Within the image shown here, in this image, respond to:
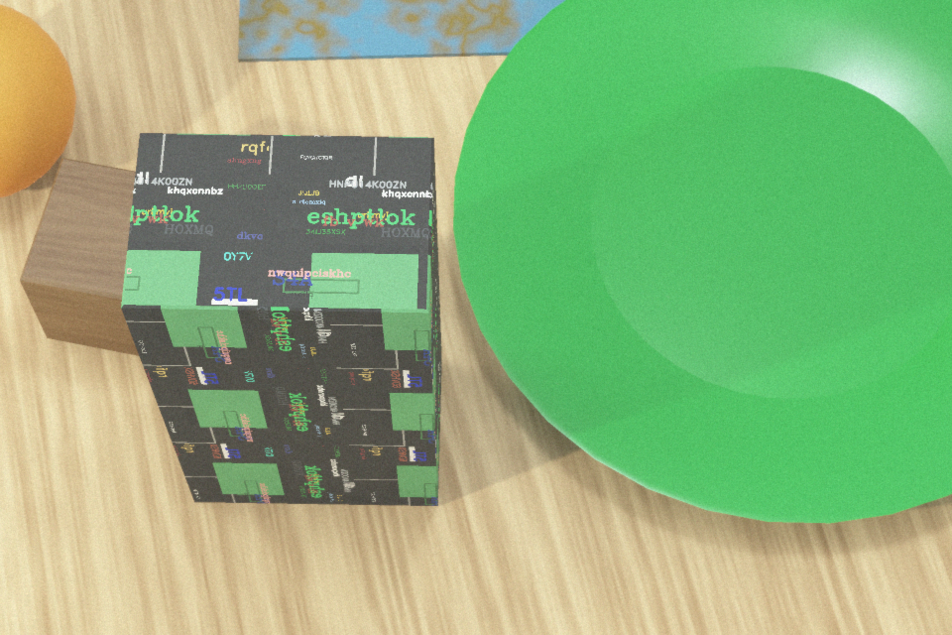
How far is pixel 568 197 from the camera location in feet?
2.596

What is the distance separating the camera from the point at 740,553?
2.413ft

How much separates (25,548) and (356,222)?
22.5cm

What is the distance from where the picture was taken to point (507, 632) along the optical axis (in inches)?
28.42

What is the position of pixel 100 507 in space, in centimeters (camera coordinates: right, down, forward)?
(-14.5, 7.3, 74.3)

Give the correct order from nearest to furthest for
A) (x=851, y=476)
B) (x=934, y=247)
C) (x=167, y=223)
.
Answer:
(x=167, y=223), (x=851, y=476), (x=934, y=247)

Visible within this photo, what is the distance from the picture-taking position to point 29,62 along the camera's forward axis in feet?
2.471

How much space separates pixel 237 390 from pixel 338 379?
0.118ft

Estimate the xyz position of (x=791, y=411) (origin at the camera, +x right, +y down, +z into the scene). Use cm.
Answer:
(12.3, 3.7, 75.2)

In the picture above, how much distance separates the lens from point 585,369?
75.2 centimetres

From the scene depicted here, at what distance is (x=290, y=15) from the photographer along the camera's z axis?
83.8 centimetres

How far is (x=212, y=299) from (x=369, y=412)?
0.300ft

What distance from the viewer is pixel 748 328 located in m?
0.769

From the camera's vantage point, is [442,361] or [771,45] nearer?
[442,361]

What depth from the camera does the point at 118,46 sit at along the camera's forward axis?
0.834 m

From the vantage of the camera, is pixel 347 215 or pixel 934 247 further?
pixel 934 247

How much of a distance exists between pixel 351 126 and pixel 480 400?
137mm
